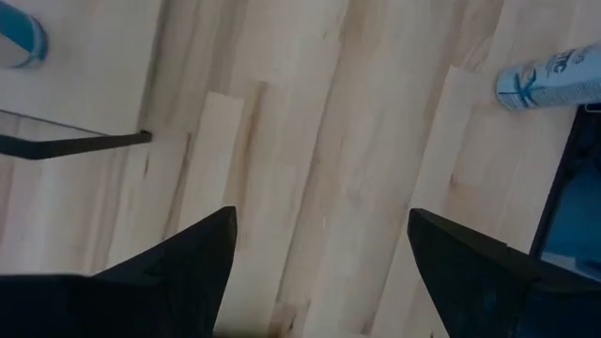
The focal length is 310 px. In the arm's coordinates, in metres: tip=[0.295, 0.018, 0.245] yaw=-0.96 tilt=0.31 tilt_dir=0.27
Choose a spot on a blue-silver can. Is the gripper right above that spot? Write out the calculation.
Blue-silver can: at (558, 80)
Spot straight below the gripper: (289, 175)
Error right in the picture ≈ 0.266 m
Error up in the picture ≈ 0.099 m
Picture right, in the arm's axes = (cos(yaw), sin(yaw)) = (cos(-0.96), sin(-0.96)) = (0.574, -0.819)
Picture up, in the arm's axes = (-sin(yaw), cos(yaw)) = (0.819, 0.574)
Move = error right × picture right + error up × picture up = 0.266 × (0.574, -0.819) + 0.099 × (0.819, 0.574) = (0.234, -0.161) m
Target = tip + move = (0.295, 0.018) + (0.234, -0.161) = (0.529, -0.143) m
Distance to move = √(0.234² + (-0.161)²) = 0.284 m
Lined up (within 0.02 m)? 0.284 ≥ 0.02, so no
